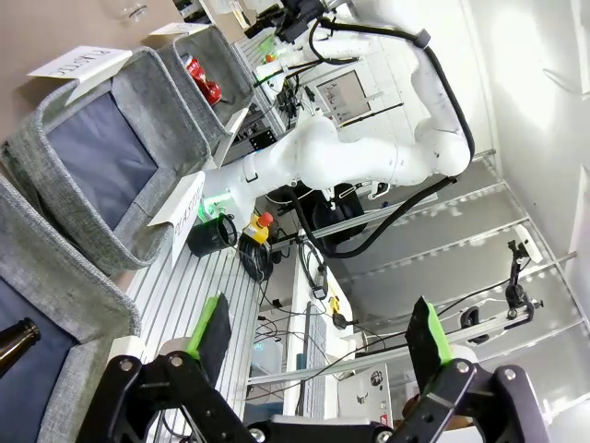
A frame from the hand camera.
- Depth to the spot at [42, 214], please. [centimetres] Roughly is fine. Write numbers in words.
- thirty centimetres
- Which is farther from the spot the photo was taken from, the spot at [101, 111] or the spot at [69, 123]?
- the spot at [101, 111]
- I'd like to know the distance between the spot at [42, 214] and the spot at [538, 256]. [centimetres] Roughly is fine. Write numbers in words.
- seventy-one centimetres
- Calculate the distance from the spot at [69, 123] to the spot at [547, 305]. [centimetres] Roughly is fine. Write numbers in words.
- three hundred thirty-nine centimetres
